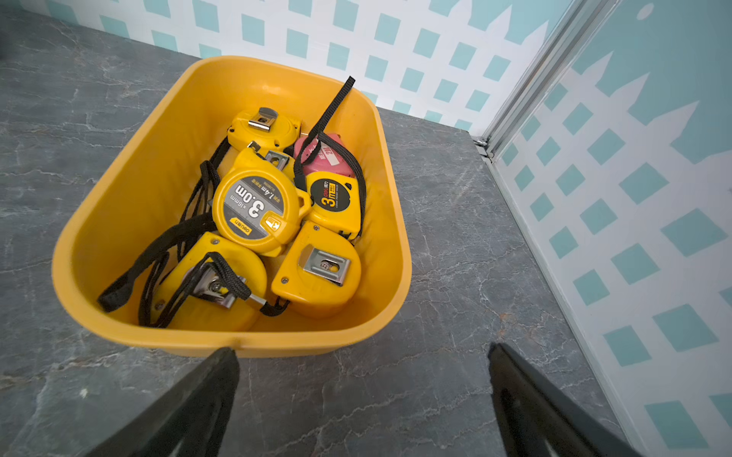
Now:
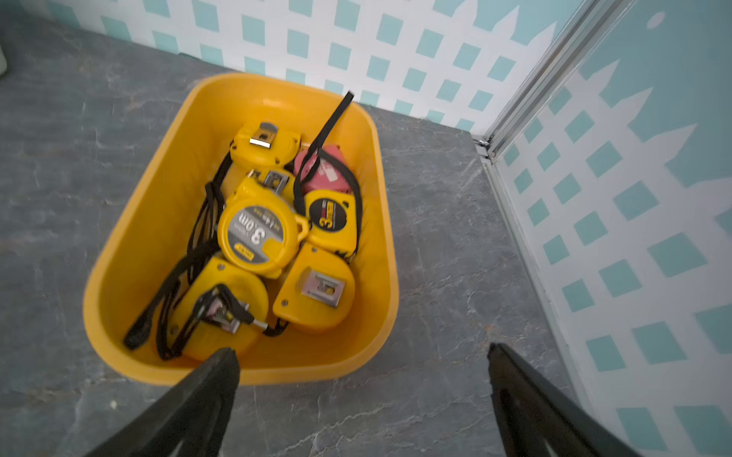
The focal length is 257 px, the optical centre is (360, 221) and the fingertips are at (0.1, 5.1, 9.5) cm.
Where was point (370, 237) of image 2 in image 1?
[375, 217]
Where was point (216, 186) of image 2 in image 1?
[212, 168]
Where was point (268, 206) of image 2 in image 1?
[268, 177]
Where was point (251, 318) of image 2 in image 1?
[248, 292]
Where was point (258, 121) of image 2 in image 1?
[257, 106]
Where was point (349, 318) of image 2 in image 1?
[355, 298]
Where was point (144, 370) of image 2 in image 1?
[120, 328]
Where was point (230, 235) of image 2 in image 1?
[226, 207]
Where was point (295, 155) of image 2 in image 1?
[295, 141]
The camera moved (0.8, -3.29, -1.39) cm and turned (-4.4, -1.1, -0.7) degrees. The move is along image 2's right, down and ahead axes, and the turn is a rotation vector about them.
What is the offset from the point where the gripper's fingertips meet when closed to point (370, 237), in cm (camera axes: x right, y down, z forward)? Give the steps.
Match in image 1: (375, 217)
Lens distortion: small
With the camera's turn undone = (375, 217) rotated by (4.4, 1.1, 0.7) degrees = (380, 197)
Disparity in y = 197 - 237 = -40 px
Pixels from centre = 197 - 221 = -24 px
Depth = (focal length * move down - pixels from centre * move ahead) / disparity = (257 * (-3.29) - (-24) * (-1.39)) / (-40) = (-845.53 - 33.36) / (-40) = -878.89 / (-40) = 22.0 cm
Right of the camera = (x - centre x) * depth / focal length = (370 - 360) * 22.0 / 257 = 0.9 cm
Down from the camera = (y - centre y) * depth / focal length = (237 - 221) * 22.0 / 257 = 1.4 cm
Offset = (right, down, depth) - fingertips = (0.9, 1.4, 22.0) - (0.1, 5.1, 9.5) = (0.8, -3.7, 12.5) cm
Is that point where the fingertips would close? no
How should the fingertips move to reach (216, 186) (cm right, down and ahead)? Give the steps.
Match in image 1: (212, 168)
Lens distortion: small
With the camera's turn undone = (212, 168) rotated by (4.4, 1.1, 0.7) degrees = (217, 146)
Disparity in y = 146 - 186 = -40 px
Pixels from centre = 146 - 221 = -75 px
Depth = (focal length * move down - pixels from centre * move ahead) / disparity = (257 * (-3.29) - (-75) * (-1.39)) / (-40) = (-845.53 - 104.25) / (-40) = -949.78 / (-40) = 23.7 cm
Right of the camera ~ -13.3 cm
Down from the camera ~ -3.0 cm
Offset = (right, down, depth) - fingertips = (-13.3, -3.0, 23.7) - (0.1, 5.1, 9.5) = (-13.4, -8.1, 14.2) cm
Is that point where the fingertips would close? no
